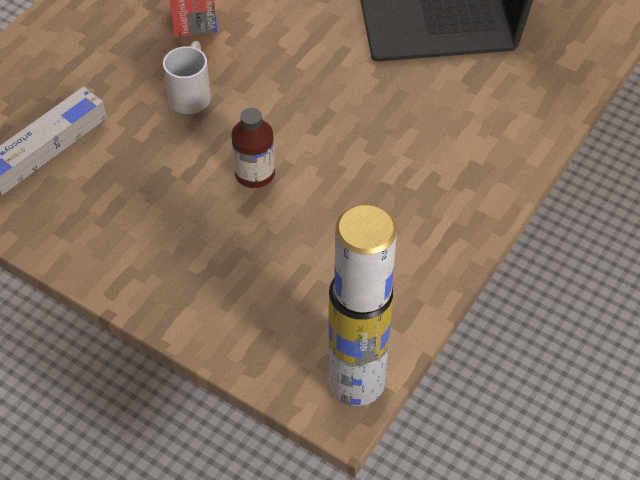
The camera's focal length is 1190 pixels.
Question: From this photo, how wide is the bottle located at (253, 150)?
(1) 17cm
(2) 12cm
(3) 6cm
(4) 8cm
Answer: 3

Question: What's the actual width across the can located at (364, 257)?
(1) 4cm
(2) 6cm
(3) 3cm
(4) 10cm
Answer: 2

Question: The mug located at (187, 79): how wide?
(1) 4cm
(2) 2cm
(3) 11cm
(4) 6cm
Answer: 4

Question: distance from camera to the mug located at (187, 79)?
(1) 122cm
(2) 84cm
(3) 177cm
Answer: 3

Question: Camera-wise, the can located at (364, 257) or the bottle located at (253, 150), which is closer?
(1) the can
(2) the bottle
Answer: 1

